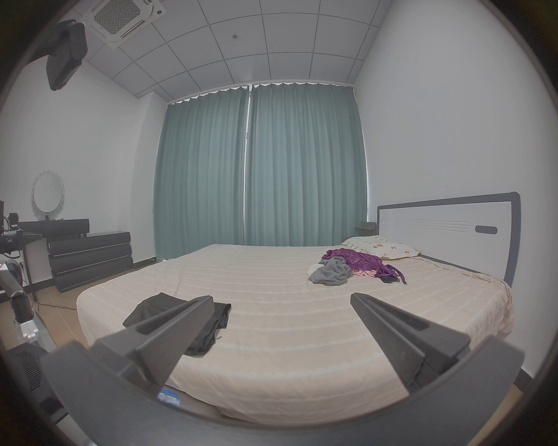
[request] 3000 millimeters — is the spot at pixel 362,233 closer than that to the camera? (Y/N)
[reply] Y
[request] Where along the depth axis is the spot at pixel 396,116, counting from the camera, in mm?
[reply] 1060 millimeters
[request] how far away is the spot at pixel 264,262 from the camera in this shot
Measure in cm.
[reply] 105.6 centimeters
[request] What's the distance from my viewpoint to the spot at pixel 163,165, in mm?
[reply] 2028 millimeters
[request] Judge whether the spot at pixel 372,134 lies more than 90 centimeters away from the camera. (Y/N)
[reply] Y
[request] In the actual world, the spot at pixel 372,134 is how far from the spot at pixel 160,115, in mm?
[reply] 3427 millimeters
